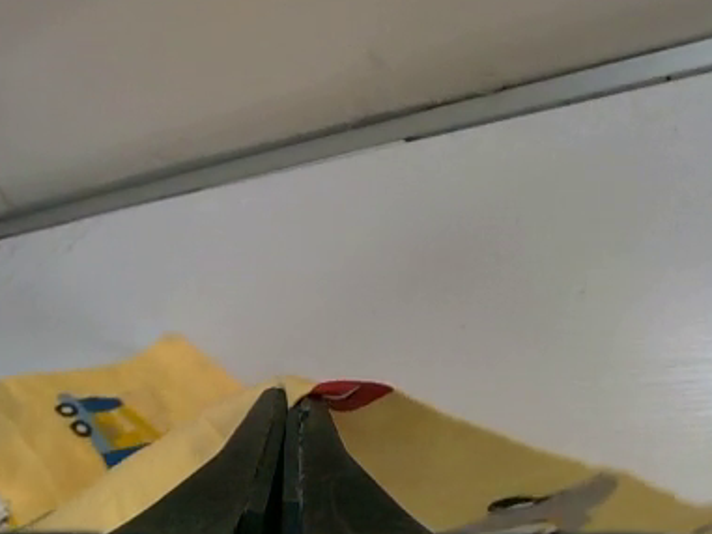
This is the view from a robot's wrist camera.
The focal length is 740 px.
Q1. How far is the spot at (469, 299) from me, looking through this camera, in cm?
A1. 54.7 cm from the camera.

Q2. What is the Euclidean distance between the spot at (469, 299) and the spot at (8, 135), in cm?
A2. They're about 48.1 cm apart.

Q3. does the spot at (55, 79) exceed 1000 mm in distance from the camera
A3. no

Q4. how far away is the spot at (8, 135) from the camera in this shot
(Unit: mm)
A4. The camera is 714 mm from the spot at (8, 135).

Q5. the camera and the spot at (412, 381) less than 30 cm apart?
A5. no

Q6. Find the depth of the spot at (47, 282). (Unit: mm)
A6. 799 mm or so.

